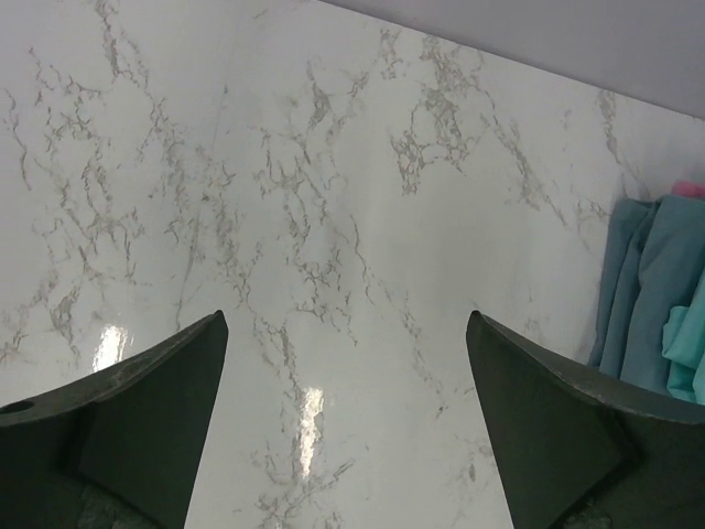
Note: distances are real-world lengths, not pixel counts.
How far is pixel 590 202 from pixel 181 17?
0.36 meters

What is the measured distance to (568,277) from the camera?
0.36 m

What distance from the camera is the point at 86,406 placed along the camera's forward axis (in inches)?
2.94

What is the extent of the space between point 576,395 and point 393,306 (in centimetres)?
25.1

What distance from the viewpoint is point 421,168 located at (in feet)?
1.13

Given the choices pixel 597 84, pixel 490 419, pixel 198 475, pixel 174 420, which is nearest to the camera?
pixel 174 420

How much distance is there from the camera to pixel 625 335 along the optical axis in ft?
1.09

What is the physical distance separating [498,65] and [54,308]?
0.39 meters

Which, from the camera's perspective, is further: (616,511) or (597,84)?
(597,84)

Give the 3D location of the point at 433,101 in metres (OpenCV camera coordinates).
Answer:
(0.068, -0.134, 0.351)

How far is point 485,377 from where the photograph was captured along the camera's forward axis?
13.3cm

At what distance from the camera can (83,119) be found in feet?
0.97

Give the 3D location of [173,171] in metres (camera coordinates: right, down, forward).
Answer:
(-0.126, -0.067, 0.306)

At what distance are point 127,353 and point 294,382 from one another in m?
0.12

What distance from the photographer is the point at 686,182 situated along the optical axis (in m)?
0.38

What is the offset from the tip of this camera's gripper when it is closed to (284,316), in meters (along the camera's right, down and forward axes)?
(-0.046, 0.017, 0.165)

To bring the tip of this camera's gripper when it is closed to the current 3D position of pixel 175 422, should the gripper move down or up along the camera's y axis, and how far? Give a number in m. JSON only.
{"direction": "down", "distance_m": 0.019}

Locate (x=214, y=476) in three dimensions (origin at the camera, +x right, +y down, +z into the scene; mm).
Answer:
(-94, 146, 296)

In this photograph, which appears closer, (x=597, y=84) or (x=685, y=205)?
(x=685, y=205)

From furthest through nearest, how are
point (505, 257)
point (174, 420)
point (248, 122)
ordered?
point (505, 257)
point (248, 122)
point (174, 420)

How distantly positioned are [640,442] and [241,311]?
0.899ft

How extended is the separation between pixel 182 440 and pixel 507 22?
0.36 meters

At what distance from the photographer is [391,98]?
34.4 cm

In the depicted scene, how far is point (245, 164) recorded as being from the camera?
317 millimetres

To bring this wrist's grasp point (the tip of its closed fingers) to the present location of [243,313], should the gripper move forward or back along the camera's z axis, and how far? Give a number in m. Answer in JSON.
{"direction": "forward", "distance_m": 0.160}

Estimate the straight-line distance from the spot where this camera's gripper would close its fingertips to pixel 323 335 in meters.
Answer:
0.17

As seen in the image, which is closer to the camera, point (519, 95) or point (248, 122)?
point (248, 122)
